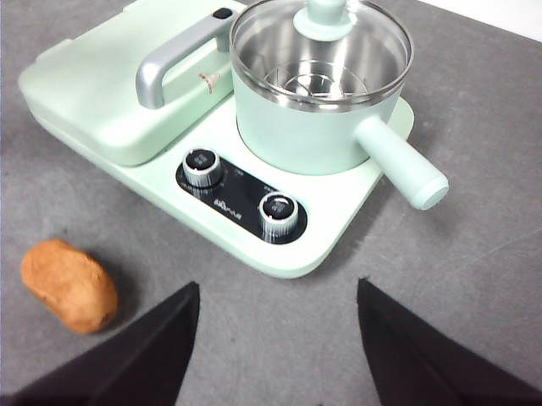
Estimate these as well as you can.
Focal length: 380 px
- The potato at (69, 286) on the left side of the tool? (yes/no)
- yes
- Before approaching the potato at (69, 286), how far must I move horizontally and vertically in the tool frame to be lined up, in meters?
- 0.165 m left, 0.100 m down
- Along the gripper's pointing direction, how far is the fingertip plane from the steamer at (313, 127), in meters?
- approximately 0.205 m
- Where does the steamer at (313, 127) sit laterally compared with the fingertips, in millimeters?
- 29 mm right
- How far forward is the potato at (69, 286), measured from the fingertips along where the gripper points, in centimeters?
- approximately 15.5 cm
